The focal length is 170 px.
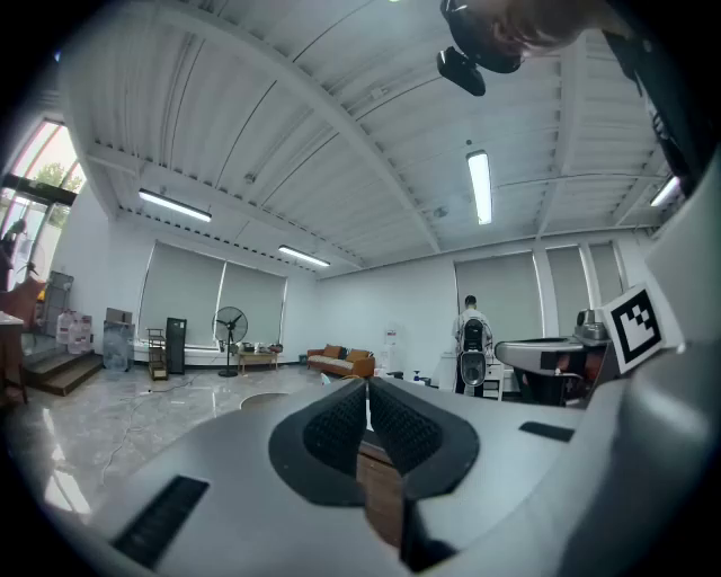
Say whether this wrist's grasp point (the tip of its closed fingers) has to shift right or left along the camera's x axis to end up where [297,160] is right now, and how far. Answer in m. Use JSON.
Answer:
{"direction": "left", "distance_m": 0.697}

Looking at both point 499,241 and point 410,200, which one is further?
point 499,241

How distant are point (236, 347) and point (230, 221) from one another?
2.709 m

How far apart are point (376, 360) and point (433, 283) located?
6.813 ft

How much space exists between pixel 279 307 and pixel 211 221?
271.9cm

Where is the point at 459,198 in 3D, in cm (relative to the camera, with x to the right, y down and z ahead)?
(109.6, -103.7, 164.8)

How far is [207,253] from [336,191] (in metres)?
3.400

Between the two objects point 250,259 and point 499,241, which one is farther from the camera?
point 250,259

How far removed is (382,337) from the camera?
369.3 cm

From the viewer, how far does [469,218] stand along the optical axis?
7.466 ft

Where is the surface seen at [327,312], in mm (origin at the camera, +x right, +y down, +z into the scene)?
(-1017, 658, 4819)

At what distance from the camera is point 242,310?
143.66 inches

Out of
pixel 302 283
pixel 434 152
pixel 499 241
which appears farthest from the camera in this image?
pixel 302 283

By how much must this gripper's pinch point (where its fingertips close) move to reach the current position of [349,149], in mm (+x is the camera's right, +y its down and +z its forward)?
(-133, -1439, 1281)

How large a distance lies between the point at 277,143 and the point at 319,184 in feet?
2.245

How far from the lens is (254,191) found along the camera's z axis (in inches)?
73.67

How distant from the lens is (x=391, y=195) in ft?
6.635

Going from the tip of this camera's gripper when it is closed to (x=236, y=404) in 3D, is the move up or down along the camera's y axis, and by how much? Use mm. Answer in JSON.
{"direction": "down", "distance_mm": 1493}

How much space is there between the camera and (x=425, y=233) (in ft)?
8.333

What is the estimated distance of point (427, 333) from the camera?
10.391ft

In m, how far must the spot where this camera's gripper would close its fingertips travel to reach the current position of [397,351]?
3.492

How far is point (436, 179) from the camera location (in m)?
1.683

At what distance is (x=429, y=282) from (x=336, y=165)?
2676mm

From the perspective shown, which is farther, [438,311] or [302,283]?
[302,283]

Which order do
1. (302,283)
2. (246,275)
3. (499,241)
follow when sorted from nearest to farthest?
(499,241)
(246,275)
(302,283)

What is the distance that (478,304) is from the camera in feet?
9.180

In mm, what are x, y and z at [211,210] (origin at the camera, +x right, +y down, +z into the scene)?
(-2505, -1326, 2113)
